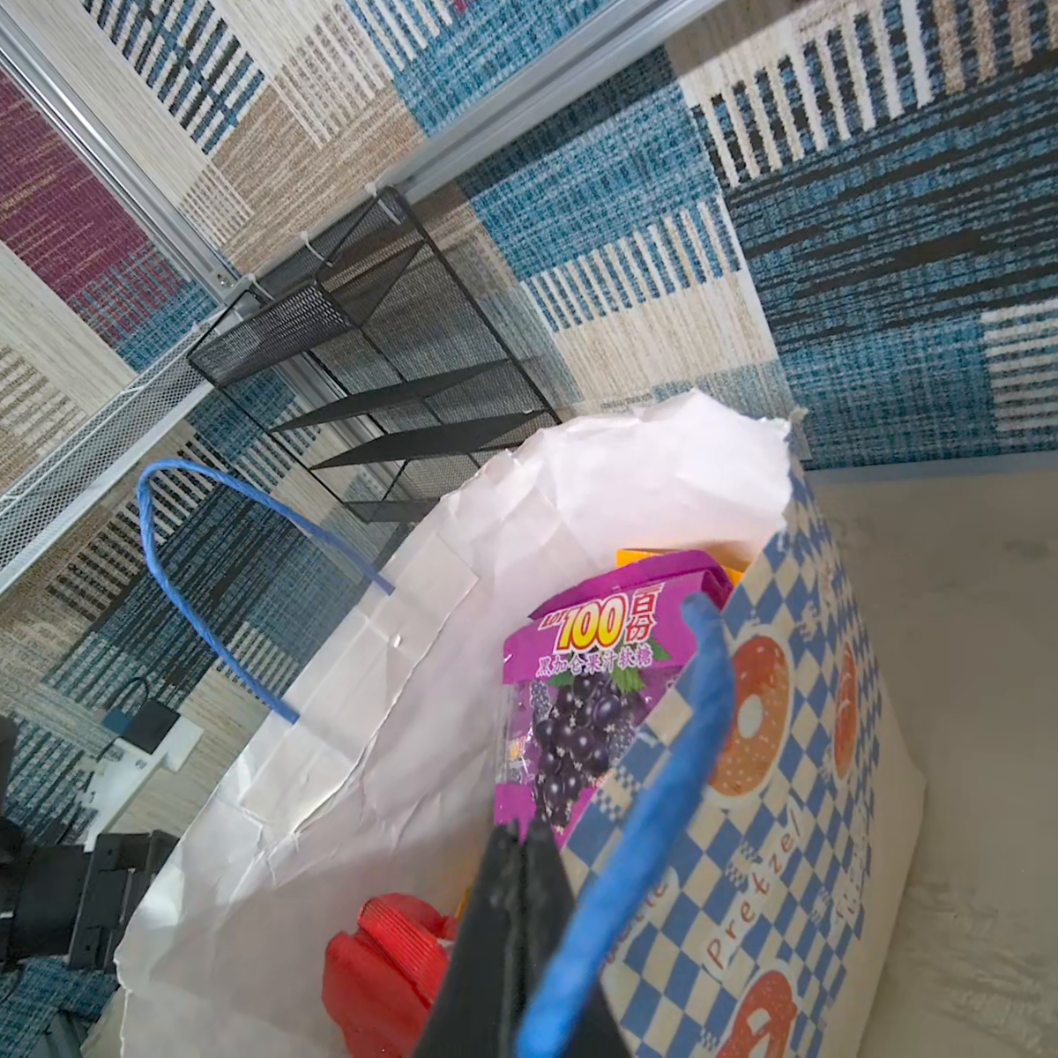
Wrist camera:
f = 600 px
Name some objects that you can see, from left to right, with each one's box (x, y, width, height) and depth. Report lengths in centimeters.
purple candy package: [495, 551, 238, 296]; 30.3 cm
checkered paper bag: [563, 471, 360, 587]; 19.3 cm

